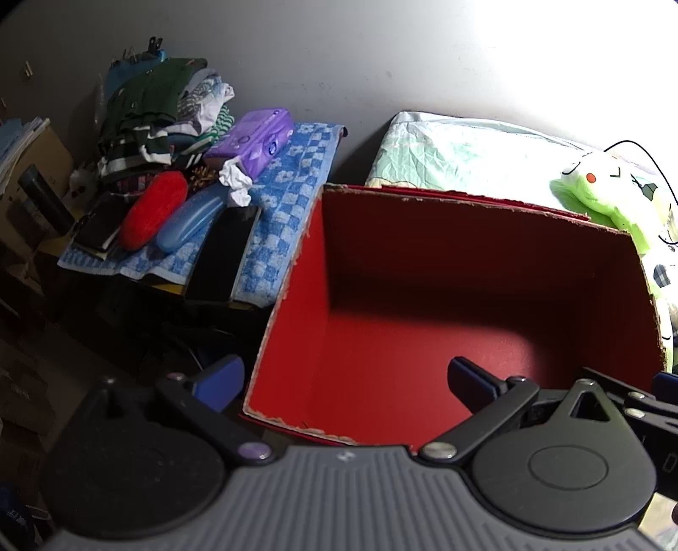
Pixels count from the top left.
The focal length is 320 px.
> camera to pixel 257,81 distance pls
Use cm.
60.1 centimeters.
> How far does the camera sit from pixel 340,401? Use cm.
27.9 centimeters.
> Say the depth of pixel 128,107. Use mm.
404 millimeters.
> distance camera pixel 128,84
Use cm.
42.1 centimeters.
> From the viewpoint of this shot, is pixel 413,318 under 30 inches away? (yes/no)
Yes.
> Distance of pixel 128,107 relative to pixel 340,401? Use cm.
59.7 centimeters.
